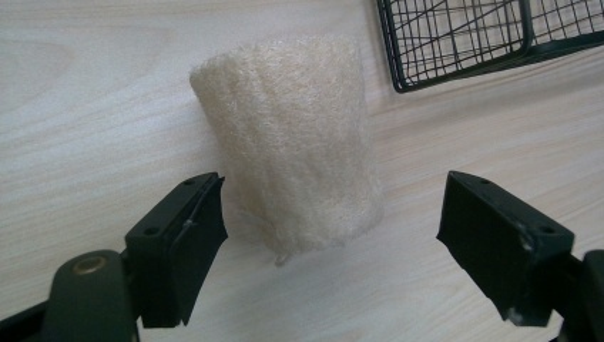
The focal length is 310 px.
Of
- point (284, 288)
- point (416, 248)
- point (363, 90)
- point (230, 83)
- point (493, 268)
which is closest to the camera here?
point (493, 268)

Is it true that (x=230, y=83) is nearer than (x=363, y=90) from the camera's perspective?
Yes

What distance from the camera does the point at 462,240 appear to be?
0.285 ft

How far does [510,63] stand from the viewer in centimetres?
11.1

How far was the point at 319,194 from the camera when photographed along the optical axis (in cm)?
10.5

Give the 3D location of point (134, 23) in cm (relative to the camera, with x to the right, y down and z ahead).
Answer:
(-7.6, -6.7, 13.8)

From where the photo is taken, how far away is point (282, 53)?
94mm

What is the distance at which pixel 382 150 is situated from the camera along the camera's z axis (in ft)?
0.585

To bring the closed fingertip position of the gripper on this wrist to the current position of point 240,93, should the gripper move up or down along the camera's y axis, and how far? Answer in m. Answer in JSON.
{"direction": "up", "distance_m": 0.032}

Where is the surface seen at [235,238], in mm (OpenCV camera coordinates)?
(-34, 35, 159)

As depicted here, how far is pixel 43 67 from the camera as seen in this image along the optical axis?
0.426ft

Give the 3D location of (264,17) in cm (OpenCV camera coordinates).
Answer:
(-1.9, -7.7, 15.4)

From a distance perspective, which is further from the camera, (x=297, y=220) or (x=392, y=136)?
(x=392, y=136)

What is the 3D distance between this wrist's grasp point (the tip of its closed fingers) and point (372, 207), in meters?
0.017

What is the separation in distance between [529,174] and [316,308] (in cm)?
17.0

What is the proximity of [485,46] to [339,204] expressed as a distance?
16.1cm

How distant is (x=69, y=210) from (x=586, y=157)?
0.326 meters

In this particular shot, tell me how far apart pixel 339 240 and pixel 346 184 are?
0.066ft

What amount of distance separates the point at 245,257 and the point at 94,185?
0.078 m

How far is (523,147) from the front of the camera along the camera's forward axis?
20.8 cm

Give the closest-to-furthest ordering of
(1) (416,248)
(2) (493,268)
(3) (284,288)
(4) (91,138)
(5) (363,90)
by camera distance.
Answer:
(2) (493,268), (5) (363,90), (4) (91,138), (3) (284,288), (1) (416,248)

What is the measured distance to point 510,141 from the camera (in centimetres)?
20.5

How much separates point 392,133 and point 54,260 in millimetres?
179

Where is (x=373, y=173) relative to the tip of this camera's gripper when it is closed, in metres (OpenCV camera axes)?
(0.018, -0.007, 0.004)

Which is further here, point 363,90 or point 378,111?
point 378,111

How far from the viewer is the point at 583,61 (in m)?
0.219

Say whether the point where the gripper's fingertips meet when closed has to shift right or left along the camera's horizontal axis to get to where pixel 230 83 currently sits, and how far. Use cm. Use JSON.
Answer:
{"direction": "left", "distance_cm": 3.2}
